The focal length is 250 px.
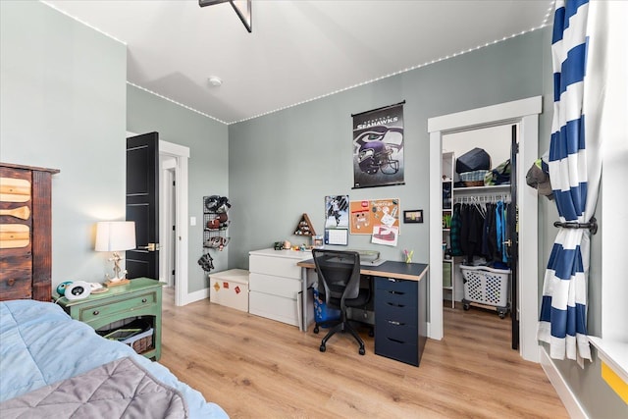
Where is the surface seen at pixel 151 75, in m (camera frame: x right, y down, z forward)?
(-1.77, -1.46, 2.74)

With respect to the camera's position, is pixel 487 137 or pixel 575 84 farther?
pixel 487 137

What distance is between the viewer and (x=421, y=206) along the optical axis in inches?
101

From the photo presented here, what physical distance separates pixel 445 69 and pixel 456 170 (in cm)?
163

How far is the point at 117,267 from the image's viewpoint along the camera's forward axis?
83.4 inches

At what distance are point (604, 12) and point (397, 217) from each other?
1867 millimetres

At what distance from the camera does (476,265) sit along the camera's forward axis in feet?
10.9

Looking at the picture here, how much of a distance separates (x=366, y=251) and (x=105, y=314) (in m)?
2.31

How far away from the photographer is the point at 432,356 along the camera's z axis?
218 cm

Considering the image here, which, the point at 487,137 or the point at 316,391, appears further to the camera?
the point at 487,137

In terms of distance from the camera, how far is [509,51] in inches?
86.9

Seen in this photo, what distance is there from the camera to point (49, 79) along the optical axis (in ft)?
6.09

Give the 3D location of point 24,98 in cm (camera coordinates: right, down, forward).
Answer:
(-201, -77, 174)

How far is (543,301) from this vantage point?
157 cm

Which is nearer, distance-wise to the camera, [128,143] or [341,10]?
[341,10]

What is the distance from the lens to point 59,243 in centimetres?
188

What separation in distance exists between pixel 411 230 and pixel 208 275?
292 centimetres

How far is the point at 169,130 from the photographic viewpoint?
332cm

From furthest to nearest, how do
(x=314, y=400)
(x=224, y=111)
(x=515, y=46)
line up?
(x=224, y=111) → (x=515, y=46) → (x=314, y=400)

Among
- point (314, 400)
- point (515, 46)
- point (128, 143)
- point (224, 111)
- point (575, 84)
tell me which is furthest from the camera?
point (224, 111)

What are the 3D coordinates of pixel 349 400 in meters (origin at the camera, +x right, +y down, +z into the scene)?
(0.24, 1.28, 1.68)

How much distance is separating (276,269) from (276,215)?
89 centimetres

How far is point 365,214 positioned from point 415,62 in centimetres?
164
